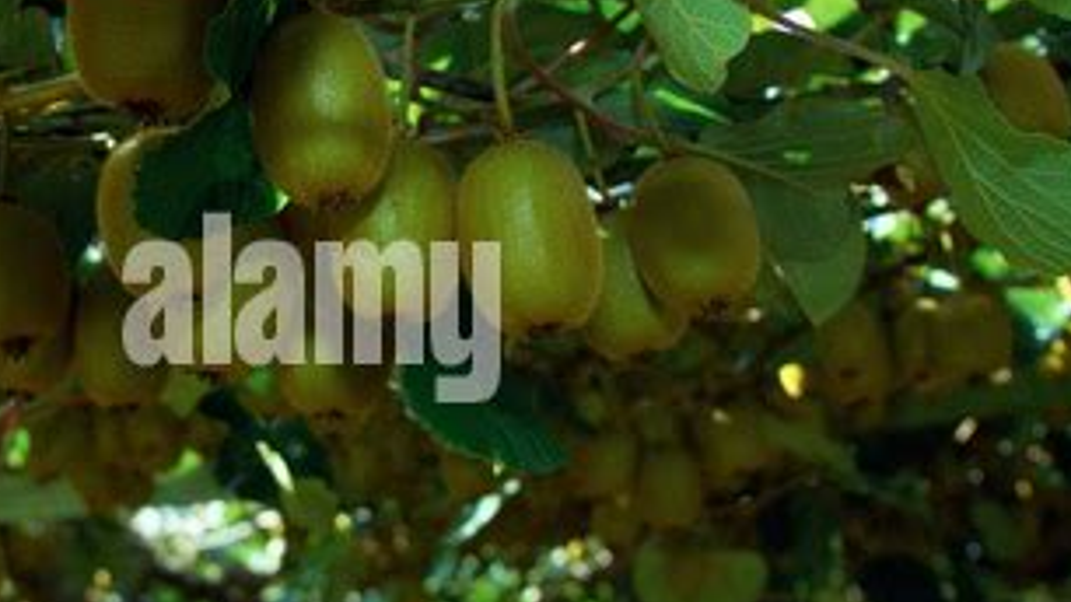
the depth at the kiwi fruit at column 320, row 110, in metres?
0.984 meters
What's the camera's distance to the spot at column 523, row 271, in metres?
1.023 meters
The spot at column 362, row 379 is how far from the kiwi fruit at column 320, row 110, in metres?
0.190 meters
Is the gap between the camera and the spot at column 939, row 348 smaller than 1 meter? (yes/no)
No
